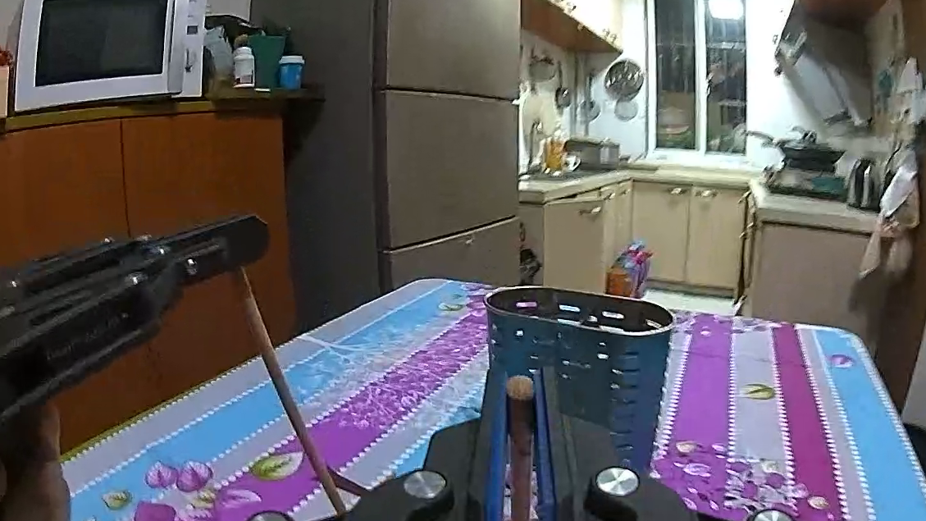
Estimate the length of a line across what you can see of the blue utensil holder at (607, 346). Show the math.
Real size: about 13.6 cm
Edges: (489, 361), (662, 390)
Size in the image = sqrt((662 - 489)^2 + (390 - 361)^2) = 175 px
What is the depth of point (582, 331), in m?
0.351
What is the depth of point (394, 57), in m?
0.980
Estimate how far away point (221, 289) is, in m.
0.933
